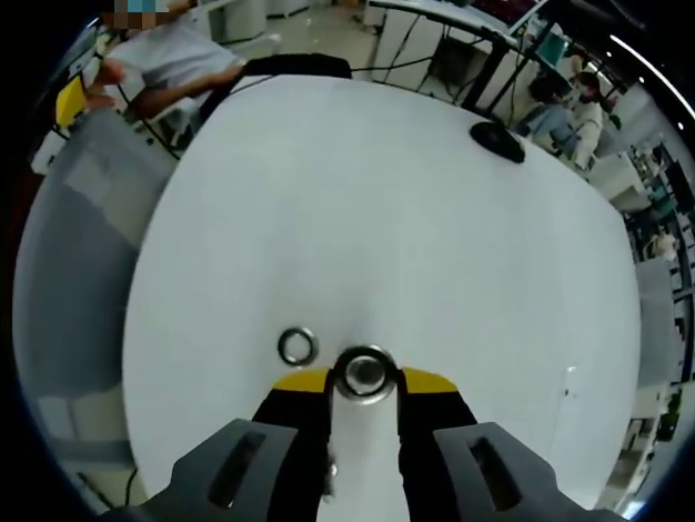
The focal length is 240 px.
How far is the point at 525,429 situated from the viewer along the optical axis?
171 millimetres

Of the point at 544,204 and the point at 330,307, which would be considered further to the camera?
the point at 544,204

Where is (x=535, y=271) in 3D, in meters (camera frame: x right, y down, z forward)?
(0.244, 0.012, 0.235)

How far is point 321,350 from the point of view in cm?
18.9

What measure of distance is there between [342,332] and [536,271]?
0.26m

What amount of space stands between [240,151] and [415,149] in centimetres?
22.0

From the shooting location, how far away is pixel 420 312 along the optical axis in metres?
0.21

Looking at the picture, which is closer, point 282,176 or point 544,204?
point 282,176

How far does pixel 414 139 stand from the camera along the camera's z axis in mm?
276

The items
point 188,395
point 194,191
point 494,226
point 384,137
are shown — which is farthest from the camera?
point 384,137

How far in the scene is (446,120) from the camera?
0.990ft

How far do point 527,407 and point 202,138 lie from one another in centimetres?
55.3

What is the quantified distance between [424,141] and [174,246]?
33.0 cm

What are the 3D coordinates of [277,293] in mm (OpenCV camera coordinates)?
(-62, 29, 200)

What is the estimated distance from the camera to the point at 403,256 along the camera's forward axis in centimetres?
22.2

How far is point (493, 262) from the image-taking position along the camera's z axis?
0.23 metres

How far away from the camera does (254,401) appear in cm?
16.8

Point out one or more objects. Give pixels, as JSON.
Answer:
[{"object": "held washer", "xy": [364, 373]}]
